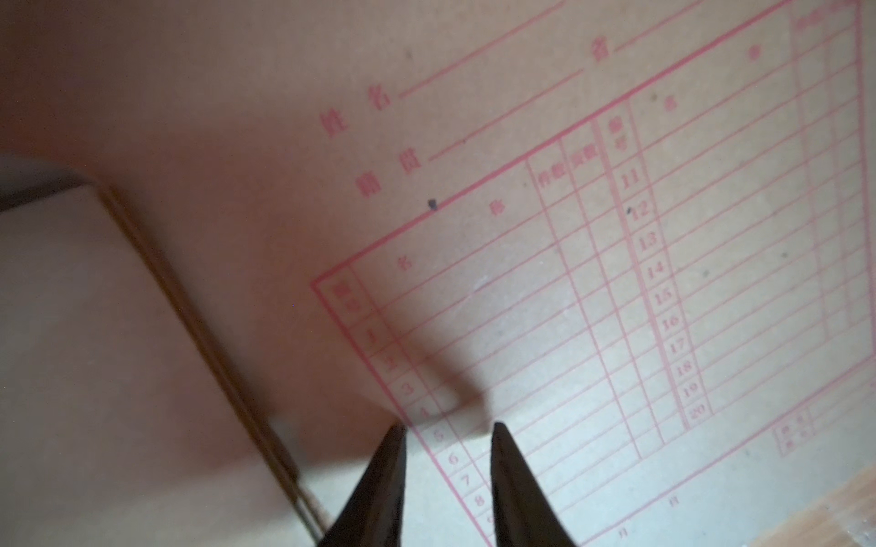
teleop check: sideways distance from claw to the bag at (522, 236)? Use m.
0.022 to the right
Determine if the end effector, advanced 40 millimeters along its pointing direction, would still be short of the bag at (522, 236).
no
